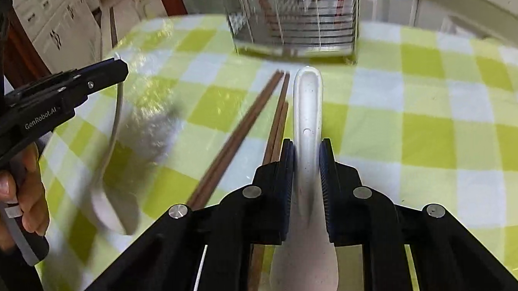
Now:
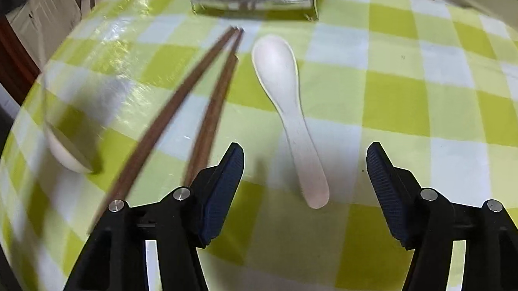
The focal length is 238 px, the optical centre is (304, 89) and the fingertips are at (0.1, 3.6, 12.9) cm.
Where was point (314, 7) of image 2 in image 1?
[353, 53]
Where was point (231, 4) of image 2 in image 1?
[276, 49]
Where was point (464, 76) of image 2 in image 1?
[486, 112]
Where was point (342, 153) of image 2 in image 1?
[384, 188]
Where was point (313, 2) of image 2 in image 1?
[353, 49]
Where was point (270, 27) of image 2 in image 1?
[314, 71]
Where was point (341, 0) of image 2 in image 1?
[375, 42]
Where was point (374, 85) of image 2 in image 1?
[410, 126]
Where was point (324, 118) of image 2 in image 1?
[369, 159]
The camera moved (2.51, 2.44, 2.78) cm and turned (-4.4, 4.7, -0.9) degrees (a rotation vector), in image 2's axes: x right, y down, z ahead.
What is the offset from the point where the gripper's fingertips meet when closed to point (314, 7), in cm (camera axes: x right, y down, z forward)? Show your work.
Same point in image 1: (353, 53)
Lens distortion: too large to triangulate
Estimated depth ≈ 23.6 cm
Right of the camera ≈ 0.9 cm
Down from the camera ≈ -8.4 cm
From the fingertips = (right, down, depth) - fingertips = (0.9, -8.4, 23.6) - (0.1, 3.6, 12.9) = (0.8, -12.0, 10.7) cm
Would the fingertips close on that exact spot? no
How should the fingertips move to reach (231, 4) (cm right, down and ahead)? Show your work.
Same point in image 1: (276, 49)
Lens distortion: too large to triangulate
Estimated depth ≈ 23.4 cm
Right of the camera ≈ -7.8 cm
Down from the camera ≈ -9.1 cm
From the fingertips = (right, down, depth) - fingertips = (-7.8, -9.1, 23.4) - (0.1, 3.6, 12.9) = (-7.9, -12.7, 10.5) cm
Would the fingertips close on that exact spot? no
